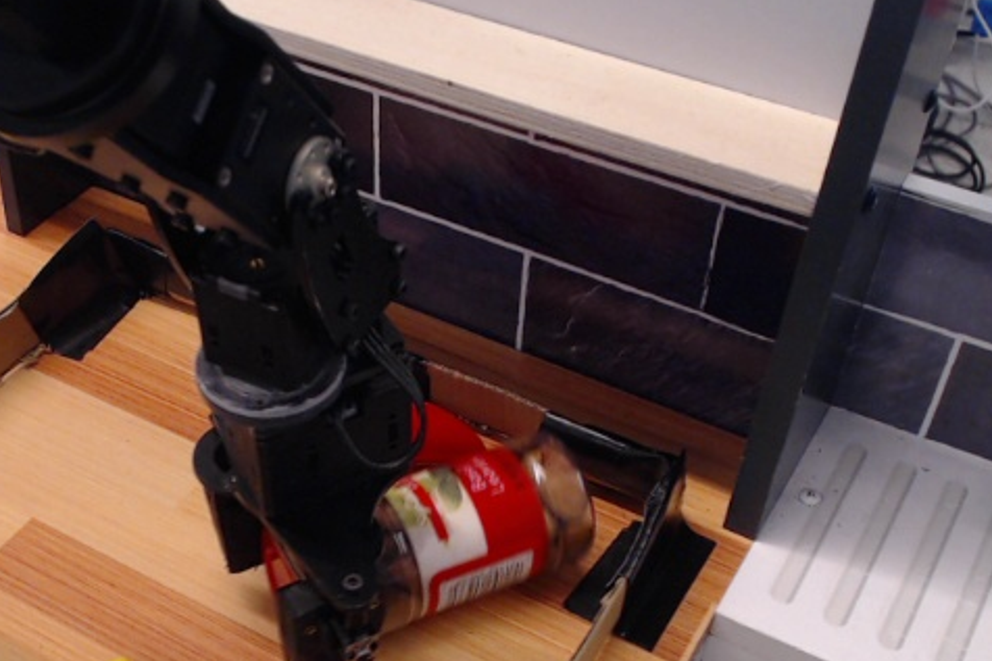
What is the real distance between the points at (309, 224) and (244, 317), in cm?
4.0
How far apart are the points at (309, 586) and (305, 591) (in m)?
0.002
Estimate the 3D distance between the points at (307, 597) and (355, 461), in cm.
4.0
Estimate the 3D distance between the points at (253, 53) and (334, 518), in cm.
14.2
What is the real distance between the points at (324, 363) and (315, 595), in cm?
6.8
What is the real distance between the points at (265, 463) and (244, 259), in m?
0.06
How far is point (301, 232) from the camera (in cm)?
27.1
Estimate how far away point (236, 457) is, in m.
0.36
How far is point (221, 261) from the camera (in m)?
0.30
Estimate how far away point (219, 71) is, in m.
0.24
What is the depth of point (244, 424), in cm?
31.8
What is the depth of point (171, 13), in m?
0.20
